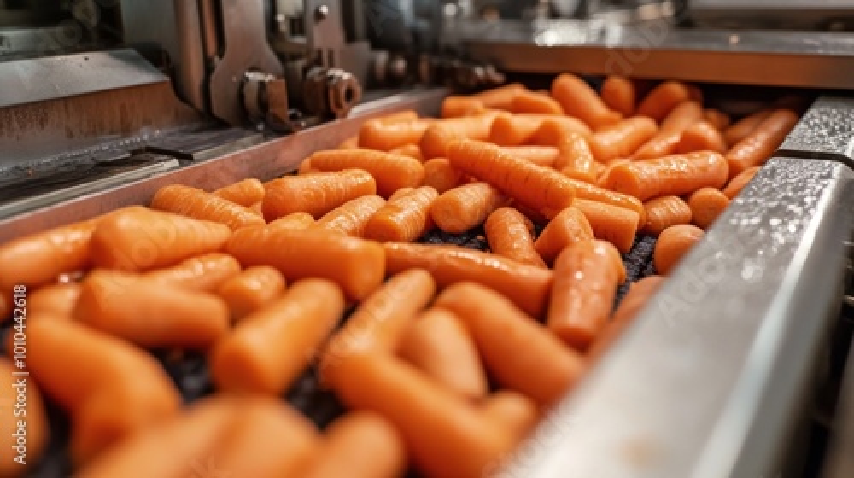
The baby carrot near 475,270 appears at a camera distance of 39.0 cm.
